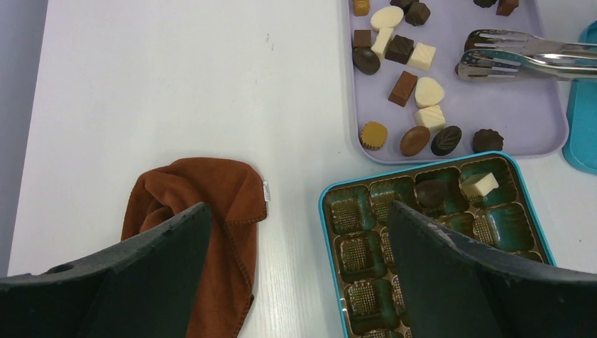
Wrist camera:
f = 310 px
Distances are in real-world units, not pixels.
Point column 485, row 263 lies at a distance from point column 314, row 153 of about 11.1 in.
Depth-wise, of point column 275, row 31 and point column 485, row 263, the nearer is point column 485, row 263.
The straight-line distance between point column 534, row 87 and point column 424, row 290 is 13.7 in.
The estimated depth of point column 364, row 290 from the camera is 11.6 in.
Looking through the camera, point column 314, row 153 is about 13.8 in away.
